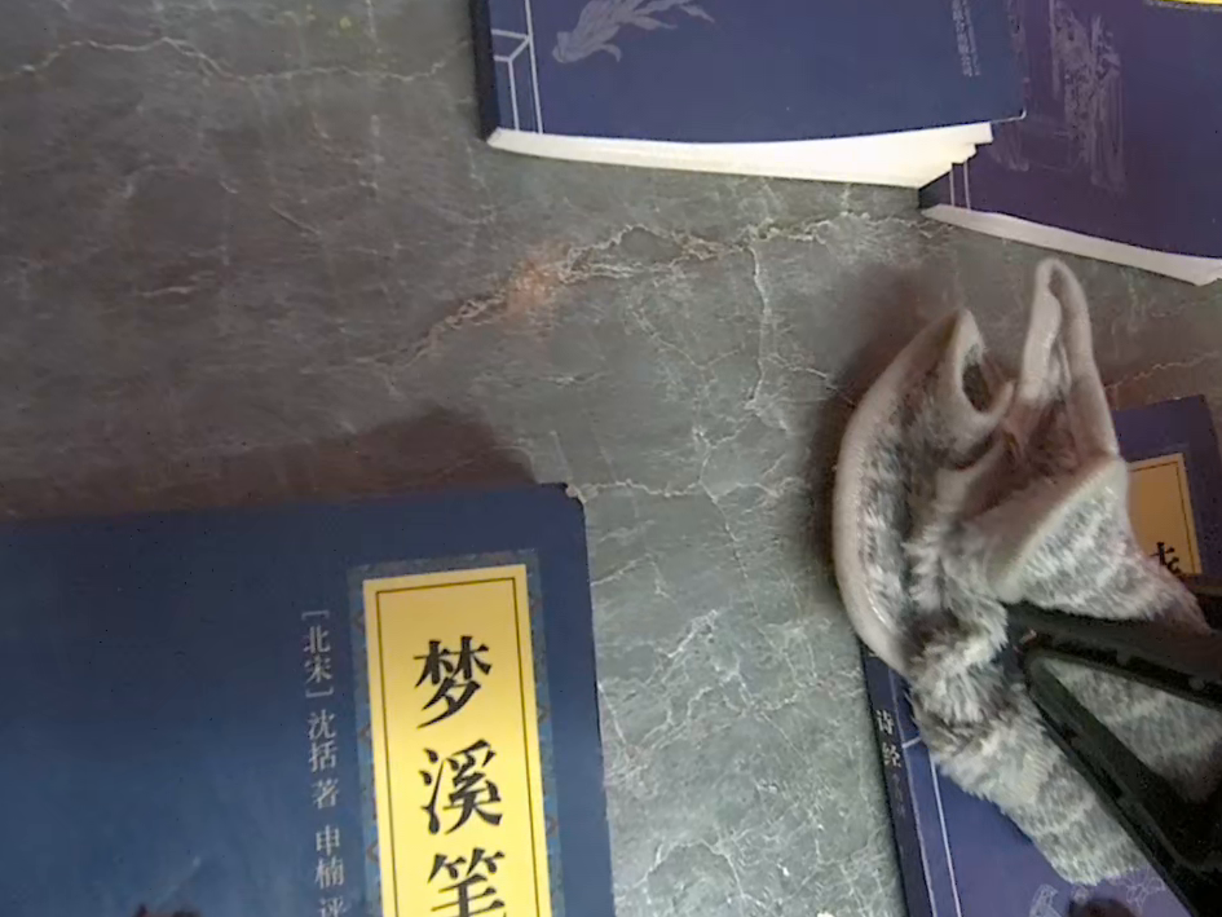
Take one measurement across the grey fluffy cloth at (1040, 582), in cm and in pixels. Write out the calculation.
Real span ≈ 6.5 cm
Edge pixels: (868, 645), (1137, 547)
Span in pixels = √((1137 − 868)² + (645 − 547)²) = 286 px
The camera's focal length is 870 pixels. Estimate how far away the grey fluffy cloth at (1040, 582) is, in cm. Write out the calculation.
Depth = focal length × real span ÷ span in pixels = 870 × 6.5 ÷ 286 = 19.8 cm
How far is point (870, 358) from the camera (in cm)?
23.9
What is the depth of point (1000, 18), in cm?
21.6
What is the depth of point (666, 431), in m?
0.209
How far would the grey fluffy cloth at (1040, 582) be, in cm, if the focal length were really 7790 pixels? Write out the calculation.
Depth = focal length × real span ÷ span in pixels = 7790 × 6.5 ÷ 286 = 177.0 cm
